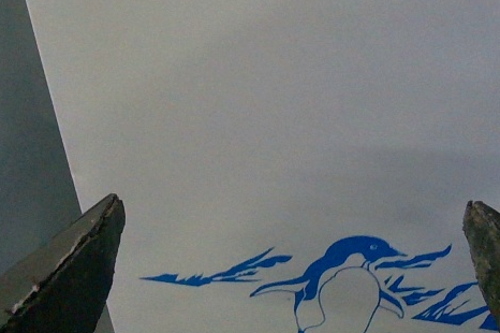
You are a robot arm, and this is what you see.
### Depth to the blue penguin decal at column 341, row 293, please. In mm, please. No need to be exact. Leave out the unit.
293

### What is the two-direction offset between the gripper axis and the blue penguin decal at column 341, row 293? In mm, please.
right: 51, down: 178

